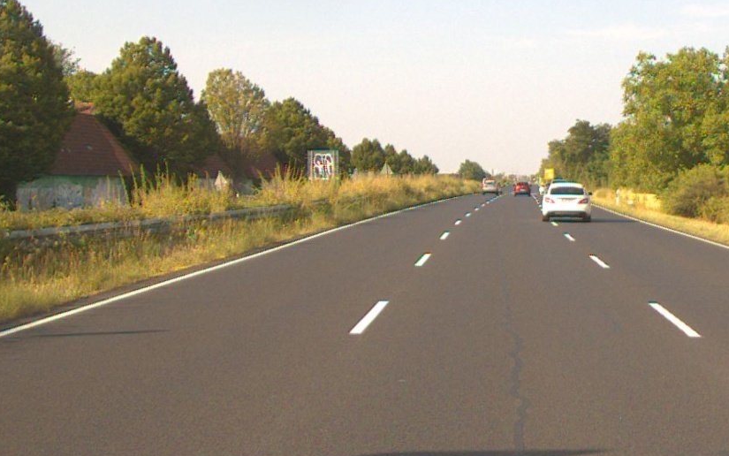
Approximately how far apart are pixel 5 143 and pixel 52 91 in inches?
134

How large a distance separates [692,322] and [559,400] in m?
6.23

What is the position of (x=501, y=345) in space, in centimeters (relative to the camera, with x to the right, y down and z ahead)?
(130, 107, 1350)

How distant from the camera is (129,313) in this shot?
56.6 ft

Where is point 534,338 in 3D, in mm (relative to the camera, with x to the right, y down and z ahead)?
(1696, 1064, 14260)

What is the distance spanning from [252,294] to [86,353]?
649 cm

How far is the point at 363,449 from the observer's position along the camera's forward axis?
849cm

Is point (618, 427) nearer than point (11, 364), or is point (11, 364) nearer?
point (618, 427)

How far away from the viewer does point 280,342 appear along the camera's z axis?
46.4 ft

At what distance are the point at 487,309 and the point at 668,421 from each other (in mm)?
8039

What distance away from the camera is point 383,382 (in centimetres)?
1124

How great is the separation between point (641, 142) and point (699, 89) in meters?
4.89

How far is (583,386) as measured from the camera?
10.8m

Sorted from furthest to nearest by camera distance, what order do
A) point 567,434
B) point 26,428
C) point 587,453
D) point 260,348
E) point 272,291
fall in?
1. point 272,291
2. point 260,348
3. point 26,428
4. point 567,434
5. point 587,453

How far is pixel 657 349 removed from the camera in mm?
13409

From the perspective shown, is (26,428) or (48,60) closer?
(26,428)

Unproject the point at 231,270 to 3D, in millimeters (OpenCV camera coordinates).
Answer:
(-2241, 690, 24971)

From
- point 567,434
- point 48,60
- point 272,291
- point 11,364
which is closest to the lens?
point 567,434

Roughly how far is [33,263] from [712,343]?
37.8 feet

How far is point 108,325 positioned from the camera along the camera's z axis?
52.3ft

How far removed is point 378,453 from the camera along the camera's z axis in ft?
27.2

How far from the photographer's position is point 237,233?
33367mm
